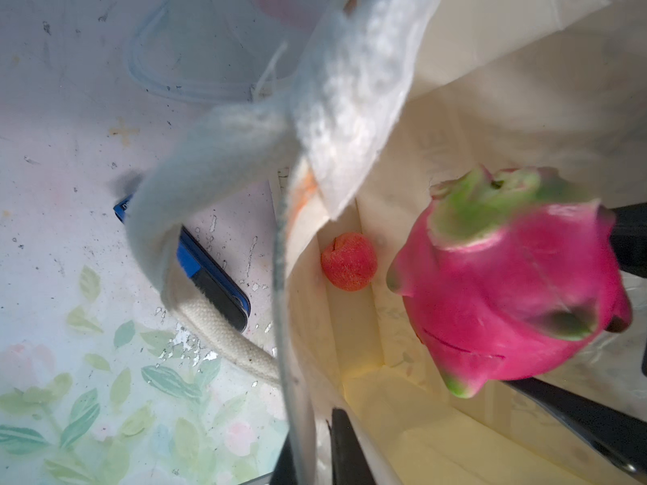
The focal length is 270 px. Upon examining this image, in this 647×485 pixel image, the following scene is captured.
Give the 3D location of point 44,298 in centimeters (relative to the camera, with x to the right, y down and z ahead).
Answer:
(-24.8, 4.6, 23.6)

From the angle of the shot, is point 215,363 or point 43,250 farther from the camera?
point 215,363

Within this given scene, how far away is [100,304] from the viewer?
0.251 m

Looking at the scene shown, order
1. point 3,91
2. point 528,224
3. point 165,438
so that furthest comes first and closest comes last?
point 165,438 > point 3,91 > point 528,224

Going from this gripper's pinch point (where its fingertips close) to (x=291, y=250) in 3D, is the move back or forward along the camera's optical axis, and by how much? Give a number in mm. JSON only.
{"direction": "back", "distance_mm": 23}

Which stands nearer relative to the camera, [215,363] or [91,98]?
[91,98]

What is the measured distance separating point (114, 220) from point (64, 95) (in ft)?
0.336

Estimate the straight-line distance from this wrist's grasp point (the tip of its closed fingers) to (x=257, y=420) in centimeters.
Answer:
27.5

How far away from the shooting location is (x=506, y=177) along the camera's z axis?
0.316 ft

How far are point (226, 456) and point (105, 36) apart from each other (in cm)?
41.1

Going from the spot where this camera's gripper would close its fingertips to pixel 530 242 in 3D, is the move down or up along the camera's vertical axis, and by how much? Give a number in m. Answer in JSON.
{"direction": "up", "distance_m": 0.055}

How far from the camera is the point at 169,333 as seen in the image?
27.3cm

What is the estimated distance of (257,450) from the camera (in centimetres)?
31.5

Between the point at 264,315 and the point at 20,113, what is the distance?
10.42 inches

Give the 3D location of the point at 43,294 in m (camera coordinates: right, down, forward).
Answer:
(-0.248, 0.043, 0.236)

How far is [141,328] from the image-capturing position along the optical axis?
0.867 feet

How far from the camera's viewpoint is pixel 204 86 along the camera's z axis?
10.68 inches

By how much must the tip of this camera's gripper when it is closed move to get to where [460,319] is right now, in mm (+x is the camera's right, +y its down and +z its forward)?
(50, -29, 5)

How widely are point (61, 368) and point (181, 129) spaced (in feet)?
0.778

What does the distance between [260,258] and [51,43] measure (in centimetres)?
24.0

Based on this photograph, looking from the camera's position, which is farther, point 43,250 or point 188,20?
point 188,20

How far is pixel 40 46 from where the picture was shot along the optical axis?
0.226m

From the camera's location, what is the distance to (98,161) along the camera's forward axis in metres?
0.244

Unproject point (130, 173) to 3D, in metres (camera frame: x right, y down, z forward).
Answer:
(-0.180, -0.059, 0.253)

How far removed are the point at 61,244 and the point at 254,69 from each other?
237 mm

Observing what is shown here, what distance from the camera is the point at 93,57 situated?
0.239 metres

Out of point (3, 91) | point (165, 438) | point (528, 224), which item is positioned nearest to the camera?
point (528, 224)
